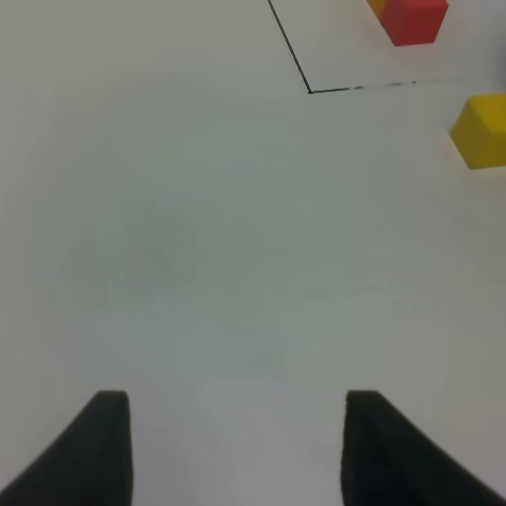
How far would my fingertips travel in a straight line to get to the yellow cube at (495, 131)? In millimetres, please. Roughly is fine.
420 mm
